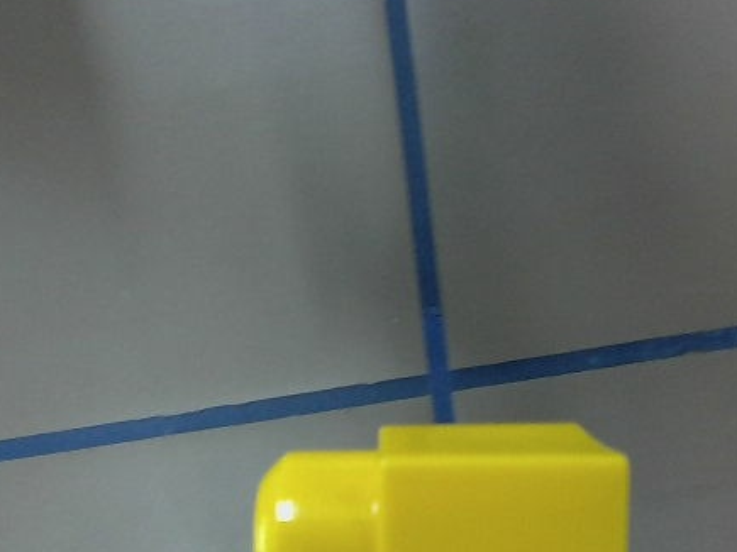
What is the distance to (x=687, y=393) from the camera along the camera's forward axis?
37.0 centimetres

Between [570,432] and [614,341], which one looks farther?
[614,341]

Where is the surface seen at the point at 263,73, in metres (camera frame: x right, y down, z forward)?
(-0.050, -0.096, 0.380)

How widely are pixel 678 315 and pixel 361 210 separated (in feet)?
0.52

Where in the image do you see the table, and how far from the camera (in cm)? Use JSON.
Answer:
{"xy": [182, 276], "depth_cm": 37.5}

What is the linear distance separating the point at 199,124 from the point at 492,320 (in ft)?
0.55

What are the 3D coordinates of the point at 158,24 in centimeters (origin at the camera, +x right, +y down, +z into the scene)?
(-10.0, -11.9, 38.2)

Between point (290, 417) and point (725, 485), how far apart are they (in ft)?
0.69

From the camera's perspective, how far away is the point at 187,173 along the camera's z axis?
1.240 ft

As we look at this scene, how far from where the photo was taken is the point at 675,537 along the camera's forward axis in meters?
0.37

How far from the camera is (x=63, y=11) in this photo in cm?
38.3

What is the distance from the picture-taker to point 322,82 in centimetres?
38.0

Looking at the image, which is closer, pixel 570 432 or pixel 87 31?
pixel 570 432

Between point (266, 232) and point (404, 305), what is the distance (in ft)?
0.24

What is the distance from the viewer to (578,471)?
113mm

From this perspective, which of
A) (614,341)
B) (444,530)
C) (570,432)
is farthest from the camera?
(614,341)

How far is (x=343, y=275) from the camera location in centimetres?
37.5

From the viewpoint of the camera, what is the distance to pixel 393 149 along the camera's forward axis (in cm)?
37.8
